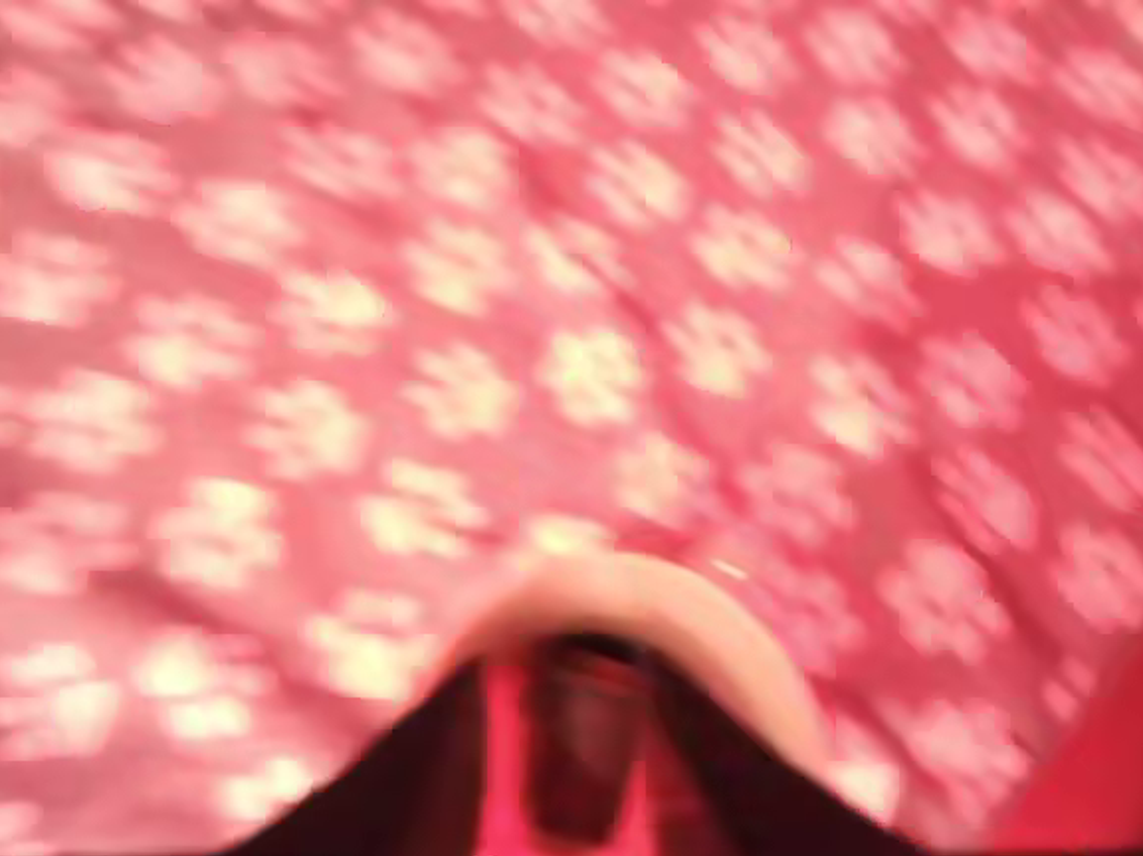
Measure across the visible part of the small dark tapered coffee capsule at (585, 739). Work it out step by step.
Physical size ≈ 5.0 cm
Edges: (582, 845), (589, 637)
Size in pixels = √((589 - 582)² + (845 - 637)²) = 208 px
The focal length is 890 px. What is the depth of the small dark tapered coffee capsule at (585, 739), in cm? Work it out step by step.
Distance = focal length · physical size / size in pixels = 890 · 5.0 / 208 = 21.4 cm
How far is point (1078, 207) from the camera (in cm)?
32.7
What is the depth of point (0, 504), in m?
0.253
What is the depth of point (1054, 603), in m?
0.270
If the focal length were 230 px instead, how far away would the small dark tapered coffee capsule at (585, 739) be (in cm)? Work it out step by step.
Distance = focal length · physical size / size in pixels = 230 · 5.0 / 208 = 5.5 cm
